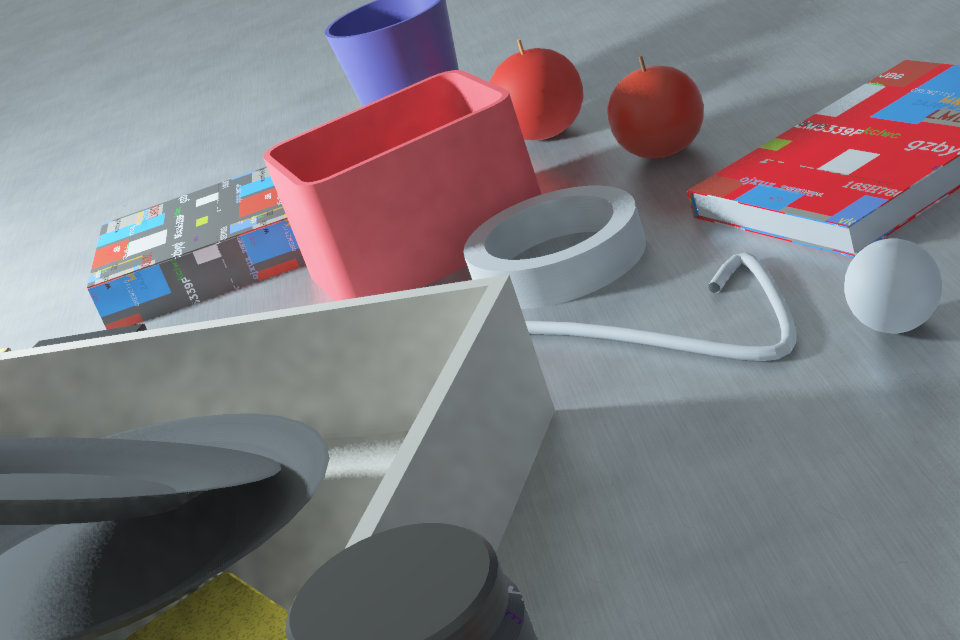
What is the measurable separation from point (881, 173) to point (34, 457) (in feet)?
1.486

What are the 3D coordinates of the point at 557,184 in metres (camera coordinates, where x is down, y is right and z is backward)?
(-0.087, 0.050, -0.989)

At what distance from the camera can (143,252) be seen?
3.325 feet

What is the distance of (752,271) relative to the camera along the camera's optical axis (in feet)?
2.606

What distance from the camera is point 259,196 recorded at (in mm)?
1041

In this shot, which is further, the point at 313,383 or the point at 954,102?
the point at 954,102

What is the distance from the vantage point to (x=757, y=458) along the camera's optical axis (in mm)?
651

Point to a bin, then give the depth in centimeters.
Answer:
(403, 188), 88.9 centimeters

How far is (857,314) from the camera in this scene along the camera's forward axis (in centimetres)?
69.6

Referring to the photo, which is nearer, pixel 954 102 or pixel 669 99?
pixel 954 102

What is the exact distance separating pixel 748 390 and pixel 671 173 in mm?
276

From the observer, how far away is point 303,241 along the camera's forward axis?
3.094 feet

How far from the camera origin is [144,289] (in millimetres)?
993

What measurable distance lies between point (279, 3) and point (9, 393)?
971 millimetres

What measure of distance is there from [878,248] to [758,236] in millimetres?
149

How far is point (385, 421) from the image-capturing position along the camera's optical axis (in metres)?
0.760

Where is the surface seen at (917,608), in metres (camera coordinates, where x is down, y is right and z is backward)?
(0.101, 0.153, -0.540)

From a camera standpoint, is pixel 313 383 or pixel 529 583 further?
pixel 313 383
